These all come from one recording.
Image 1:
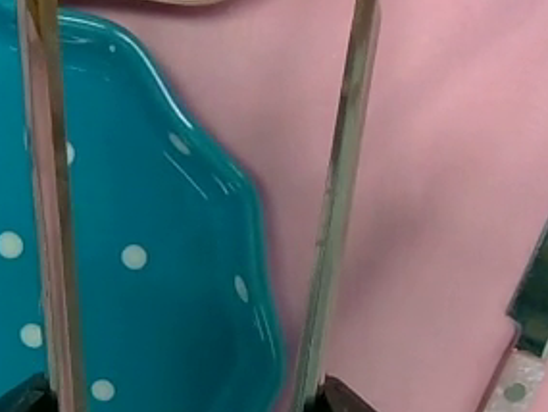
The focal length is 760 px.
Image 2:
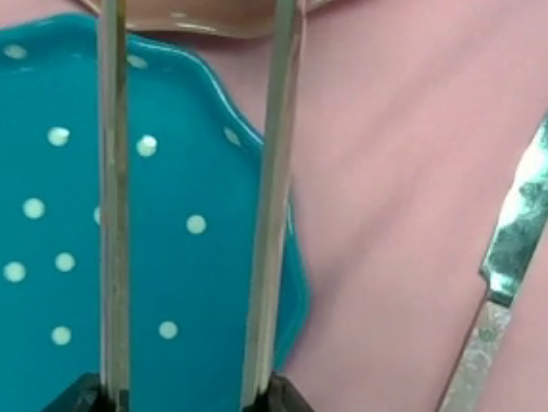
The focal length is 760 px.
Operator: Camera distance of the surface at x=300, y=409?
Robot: Approx. 12.0 centimeters.
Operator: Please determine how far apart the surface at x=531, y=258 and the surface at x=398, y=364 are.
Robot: Approx. 6.6 centimeters.
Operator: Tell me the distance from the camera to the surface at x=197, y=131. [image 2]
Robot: Approx. 29.9 centimeters.
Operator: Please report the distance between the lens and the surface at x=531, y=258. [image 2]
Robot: Approx. 30.1 centimeters.
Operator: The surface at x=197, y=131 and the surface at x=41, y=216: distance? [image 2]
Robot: Approx. 7.3 centimeters.
